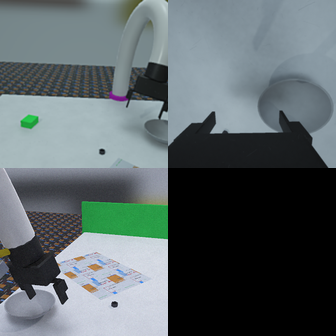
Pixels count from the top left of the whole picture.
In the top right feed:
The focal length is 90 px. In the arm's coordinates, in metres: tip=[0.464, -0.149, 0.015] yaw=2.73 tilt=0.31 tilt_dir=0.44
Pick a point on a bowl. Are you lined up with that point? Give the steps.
Bowl: at (296, 104)
Spot straight below the gripper: (255, 94)
Gap right in the picture ≈ 0.087 m
Gap up in the picture ≈ -0.012 m
Picture right, in the arm's axes = (cos(yaw), sin(yaw)) = (cos(2.73), sin(2.73)) = (-0.916, 0.400)
Picture up, in the arm's axes = (-sin(yaw), cos(yaw)) = (-0.400, -0.916)
Move = gap right · picture right + gap up · picture up = 0.087 · (-0.916, 0.400) + (-0.012) · (-0.400, -0.916) = (-0.075, 0.046) m
Goal = tip + move = (0.464, -0.149) + (-0.075, 0.046) = (0.389, -0.103) m
Distance to move = √((-0.075)² + 0.046²) = 0.088 m
Lined up (within 0.02 m)? 0.088 ≥ 0.02, so no
